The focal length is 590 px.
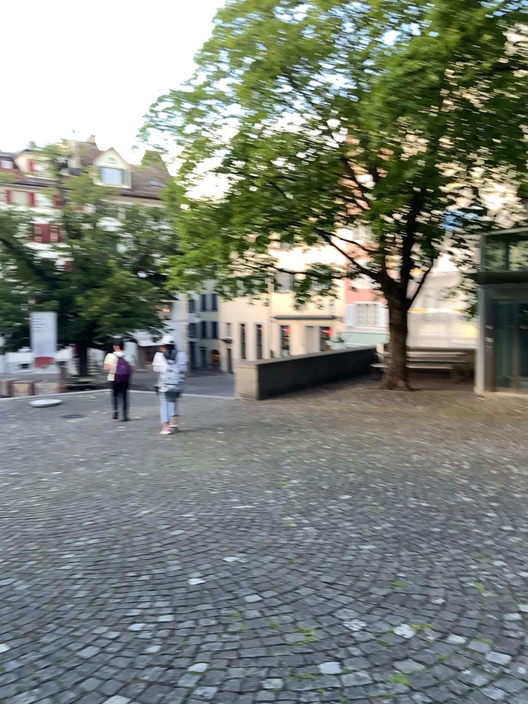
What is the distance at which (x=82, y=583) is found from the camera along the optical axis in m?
3.36

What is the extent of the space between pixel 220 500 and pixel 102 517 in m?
0.97

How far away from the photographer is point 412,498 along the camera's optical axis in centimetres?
474

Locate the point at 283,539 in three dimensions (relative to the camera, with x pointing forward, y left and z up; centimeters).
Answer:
(394, -14, -130)

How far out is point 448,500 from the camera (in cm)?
459

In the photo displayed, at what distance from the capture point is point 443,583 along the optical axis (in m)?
3.09

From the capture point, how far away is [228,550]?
3770mm

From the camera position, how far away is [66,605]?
10.1 feet

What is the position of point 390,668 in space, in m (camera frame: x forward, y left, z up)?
(2.34, -0.51, -1.29)

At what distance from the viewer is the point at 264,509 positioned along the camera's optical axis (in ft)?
15.3

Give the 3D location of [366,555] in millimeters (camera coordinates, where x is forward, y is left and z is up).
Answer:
(3557, -621, -1276)

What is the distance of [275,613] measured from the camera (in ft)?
9.33

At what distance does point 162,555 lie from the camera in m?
3.73

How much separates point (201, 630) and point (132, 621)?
37 centimetres
